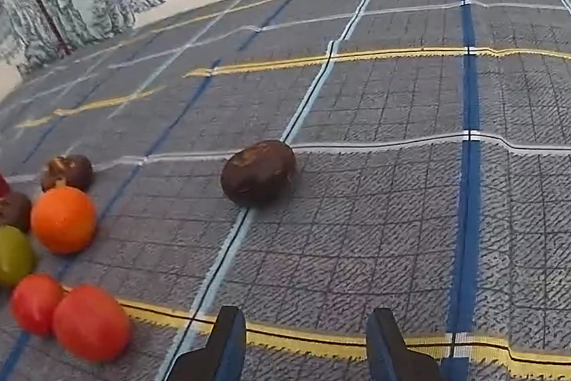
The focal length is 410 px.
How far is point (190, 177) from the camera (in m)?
0.24
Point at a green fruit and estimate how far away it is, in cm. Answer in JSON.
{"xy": [10, 257], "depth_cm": 19.8}
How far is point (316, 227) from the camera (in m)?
0.18
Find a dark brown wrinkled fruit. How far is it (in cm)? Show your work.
Pixel: (258, 172)
Endpoints: (224, 193), (294, 155)
Span in pixels = sqrt((294 - 224)^2 + (193 - 155)^2) = 80 px
Real span ≈ 3.8 cm
Distance from the camera = focal length * real span / span in pixels = 410 * 3.8 / 80 = 19.5 cm
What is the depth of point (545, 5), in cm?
29.7
